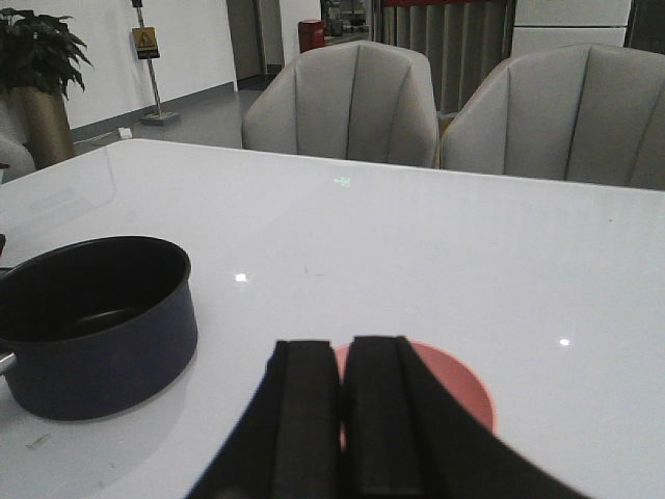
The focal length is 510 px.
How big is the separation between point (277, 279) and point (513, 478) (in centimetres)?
53.9

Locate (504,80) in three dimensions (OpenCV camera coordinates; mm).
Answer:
(366, -329, 1078)

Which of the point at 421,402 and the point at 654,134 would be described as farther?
the point at 654,134

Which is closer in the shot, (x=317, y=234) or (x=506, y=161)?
(x=317, y=234)

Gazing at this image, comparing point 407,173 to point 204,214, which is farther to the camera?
point 407,173

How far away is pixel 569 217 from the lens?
0.709 metres

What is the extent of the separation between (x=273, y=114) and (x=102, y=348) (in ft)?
3.106

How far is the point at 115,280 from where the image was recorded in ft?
1.760

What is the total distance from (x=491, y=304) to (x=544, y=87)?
70.7 centimetres

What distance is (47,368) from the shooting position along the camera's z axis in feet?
1.268

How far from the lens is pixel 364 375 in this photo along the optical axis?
9.7 cm

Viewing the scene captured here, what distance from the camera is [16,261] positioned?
0.673 metres

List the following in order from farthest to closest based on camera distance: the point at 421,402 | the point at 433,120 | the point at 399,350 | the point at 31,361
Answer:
the point at 433,120, the point at 31,361, the point at 399,350, the point at 421,402

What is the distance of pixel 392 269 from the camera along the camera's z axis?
605mm

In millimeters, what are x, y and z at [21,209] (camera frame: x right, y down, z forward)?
(-496, -45, 831)

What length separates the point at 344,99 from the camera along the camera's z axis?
125.9 centimetres

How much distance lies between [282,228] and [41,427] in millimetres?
387

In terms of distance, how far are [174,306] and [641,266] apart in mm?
511

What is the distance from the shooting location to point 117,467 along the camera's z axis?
1.230 ft

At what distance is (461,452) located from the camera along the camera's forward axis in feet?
0.237

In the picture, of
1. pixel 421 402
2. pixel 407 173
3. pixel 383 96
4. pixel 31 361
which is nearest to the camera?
pixel 421 402

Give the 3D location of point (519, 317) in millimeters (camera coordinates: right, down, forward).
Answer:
(189, 80, 513)

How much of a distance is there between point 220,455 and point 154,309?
34.9 centimetres
